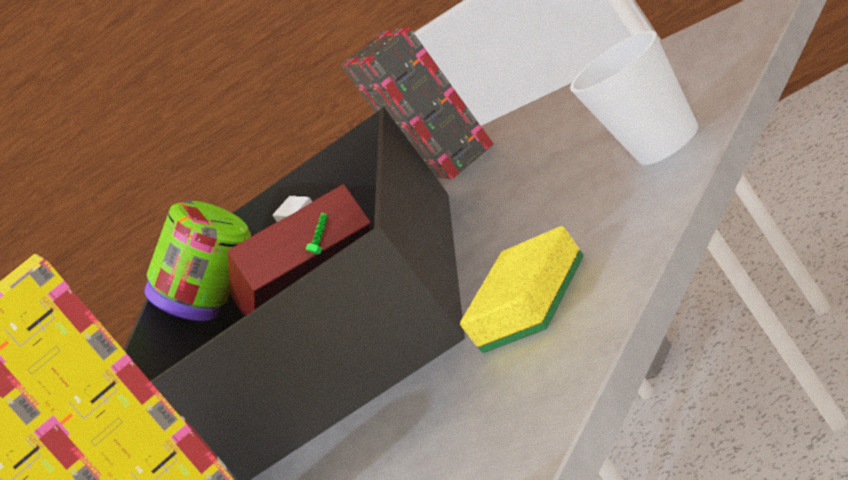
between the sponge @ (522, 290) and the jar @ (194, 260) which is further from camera The jar.
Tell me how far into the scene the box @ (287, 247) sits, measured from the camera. 139 centimeters.
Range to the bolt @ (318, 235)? 138 centimeters.
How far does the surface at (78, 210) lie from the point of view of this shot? 420 centimeters.
